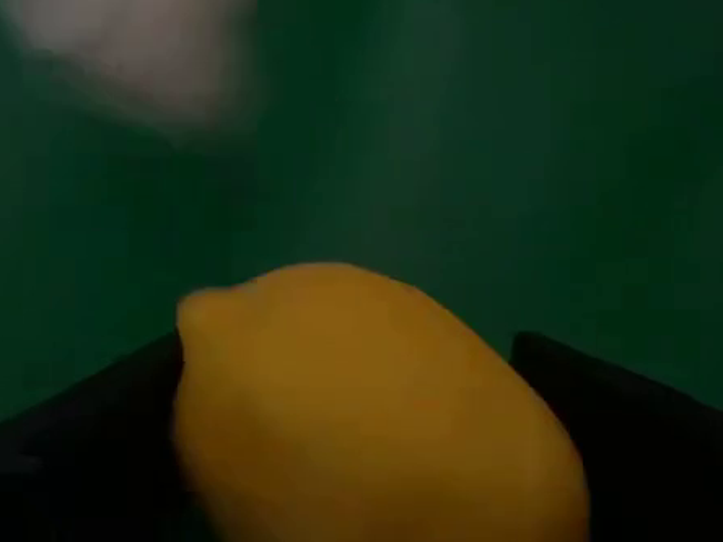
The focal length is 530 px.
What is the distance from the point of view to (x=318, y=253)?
13.8 centimetres

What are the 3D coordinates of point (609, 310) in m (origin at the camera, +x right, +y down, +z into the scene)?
(0.067, 0.011, 0.149)

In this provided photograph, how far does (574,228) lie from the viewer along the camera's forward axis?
0.160 meters

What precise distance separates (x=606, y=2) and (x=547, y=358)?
19.0 centimetres

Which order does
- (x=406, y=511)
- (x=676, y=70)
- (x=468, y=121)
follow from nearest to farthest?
(x=406, y=511), (x=468, y=121), (x=676, y=70)

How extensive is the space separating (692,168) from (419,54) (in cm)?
9.8

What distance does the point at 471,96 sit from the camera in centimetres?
18.1

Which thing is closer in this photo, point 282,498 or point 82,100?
point 282,498

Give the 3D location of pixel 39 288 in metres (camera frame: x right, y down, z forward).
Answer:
(-0.076, 0.004, 0.118)

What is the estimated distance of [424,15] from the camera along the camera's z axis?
0.198 m

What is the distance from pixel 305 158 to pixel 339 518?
10.5cm

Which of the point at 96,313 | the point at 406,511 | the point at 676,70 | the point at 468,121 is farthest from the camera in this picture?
the point at 676,70

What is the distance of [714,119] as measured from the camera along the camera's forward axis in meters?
0.197

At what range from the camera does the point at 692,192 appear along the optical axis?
0.177 meters

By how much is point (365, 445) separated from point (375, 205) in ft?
0.281

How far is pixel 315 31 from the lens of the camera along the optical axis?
18.2 cm

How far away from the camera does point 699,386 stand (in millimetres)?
144

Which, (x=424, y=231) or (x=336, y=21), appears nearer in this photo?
(x=424, y=231)

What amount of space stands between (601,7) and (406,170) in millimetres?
130

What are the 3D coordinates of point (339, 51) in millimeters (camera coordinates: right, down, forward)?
(-8, -75, 179)

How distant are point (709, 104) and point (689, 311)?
0.092 meters

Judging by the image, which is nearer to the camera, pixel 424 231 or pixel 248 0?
pixel 424 231

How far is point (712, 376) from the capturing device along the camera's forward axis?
145mm
